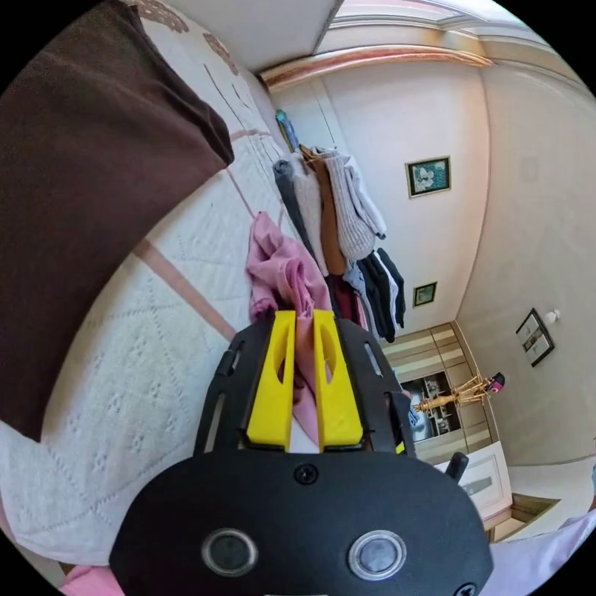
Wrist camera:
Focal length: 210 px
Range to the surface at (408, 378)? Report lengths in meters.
Seen from the camera, the surface at (408, 378) lies at a depth of 3.866m.
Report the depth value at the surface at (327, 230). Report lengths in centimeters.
The surface at (327, 230) lies at roughly 62.2cm from the camera.
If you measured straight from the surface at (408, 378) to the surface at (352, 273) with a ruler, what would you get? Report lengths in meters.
Between the surface at (408, 378) and the surface at (352, 273), the distance is 4.146m.
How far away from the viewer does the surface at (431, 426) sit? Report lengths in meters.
From the viewpoint of this photo, the surface at (431, 426) is 3.101m away.
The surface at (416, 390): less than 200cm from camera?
no
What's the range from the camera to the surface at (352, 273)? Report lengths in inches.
Looking through the camera, the surface at (352, 273) is about 32.4in away.
